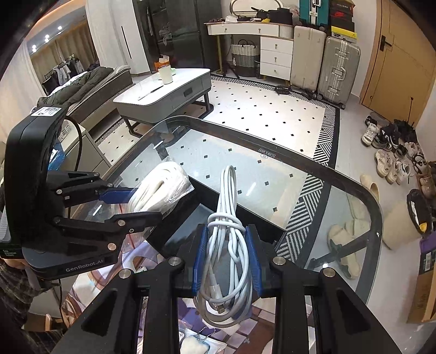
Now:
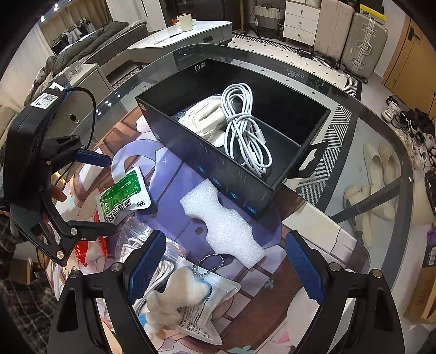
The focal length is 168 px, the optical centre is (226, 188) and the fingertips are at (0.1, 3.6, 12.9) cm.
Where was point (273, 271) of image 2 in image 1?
[248, 333]
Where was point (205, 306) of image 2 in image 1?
out of view
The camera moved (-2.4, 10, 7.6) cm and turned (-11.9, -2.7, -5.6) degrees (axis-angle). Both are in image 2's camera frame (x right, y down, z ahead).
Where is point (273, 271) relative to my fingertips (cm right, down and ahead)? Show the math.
Same point in image 1: (248, 333)
Lens distortion: too large to triangulate
Depth ≈ 14.7 cm
Right of the camera ≈ 4.7 cm
Down from the camera ≈ 8.2 cm
From the fingertips = (right, down, depth) - fingertips = (4.7, 8.2, 14.7) - (0.1, 3.6, 12.9) = (4.6, 4.6, 1.8) cm
Is that point where the fingertips would close? no
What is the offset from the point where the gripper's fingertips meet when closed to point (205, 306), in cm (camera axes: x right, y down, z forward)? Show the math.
Same point in image 1: out of view, so can't triangulate
Depth ≈ 12.3 cm
Right of the camera ≈ -1.8 cm
Down from the camera ≈ 10.6 cm
From the fingertips = (right, down, depth) - fingertips = (-1.8, 10.6, 12.3) - (0.1, 3.6, 12.9) = (-1.9, 7.0, -0.6) cm
Is that point where the fingertips would close? no
